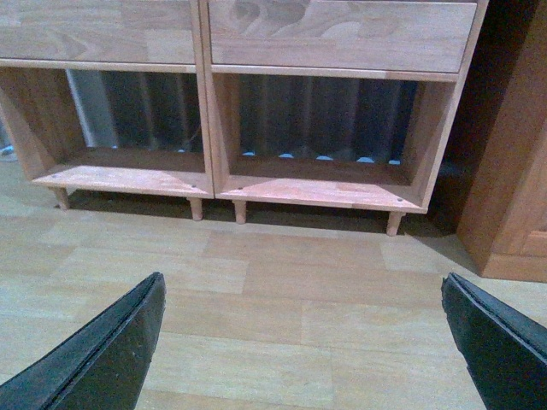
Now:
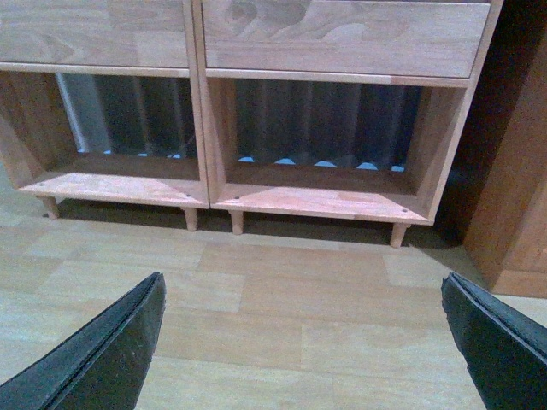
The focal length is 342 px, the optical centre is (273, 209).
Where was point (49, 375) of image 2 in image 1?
on the gripper
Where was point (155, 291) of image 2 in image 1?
on the gripper
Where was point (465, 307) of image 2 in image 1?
on the gripper
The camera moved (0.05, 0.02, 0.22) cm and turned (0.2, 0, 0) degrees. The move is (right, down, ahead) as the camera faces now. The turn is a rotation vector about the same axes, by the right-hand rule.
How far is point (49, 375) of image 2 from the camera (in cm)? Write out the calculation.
In image 1: it moves with the camera, so can't triangulate
Estimated depth ~ 6.3 cm
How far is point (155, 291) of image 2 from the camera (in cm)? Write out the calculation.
In image 1: it moves with the camera, so can't triangulate
Estimated depth ~ 9.3 cm
